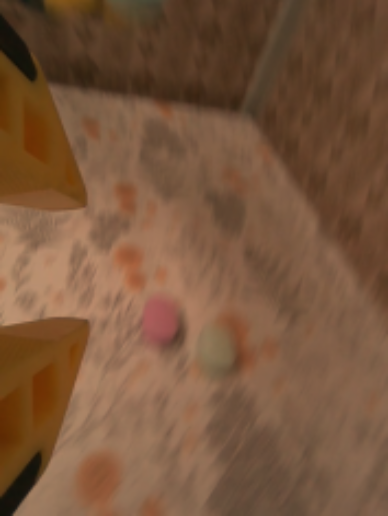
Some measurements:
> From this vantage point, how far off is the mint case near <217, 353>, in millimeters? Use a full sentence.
From the lens, the mint case near <217, 353> is about 362 millimeters away.
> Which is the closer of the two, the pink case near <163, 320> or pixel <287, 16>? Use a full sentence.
In the depth comparison of the pink case near <163, 320> and pixel <287, 16>, the closer one is the pink case near <163, 320>.
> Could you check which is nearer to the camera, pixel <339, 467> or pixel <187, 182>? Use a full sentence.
For pixel <339, 467> versus pixel <187, 182>, closer to the camera is pixel <339, 467>.
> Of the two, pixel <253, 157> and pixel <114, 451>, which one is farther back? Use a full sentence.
Given pixel <253, 157> and pixel <114, 451>, the farther one from the lens is pixel <253, 157>.
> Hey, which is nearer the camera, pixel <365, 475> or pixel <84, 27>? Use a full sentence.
In this photo, of pixel <365, 475> and pixel <84, 27>, the one closer to the camera is pixel <365, 475>.
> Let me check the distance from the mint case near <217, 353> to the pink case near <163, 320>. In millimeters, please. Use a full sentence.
Going straight from the mint case near <217, 353> to the pink case near <163, 320> covers 73 millimeters.
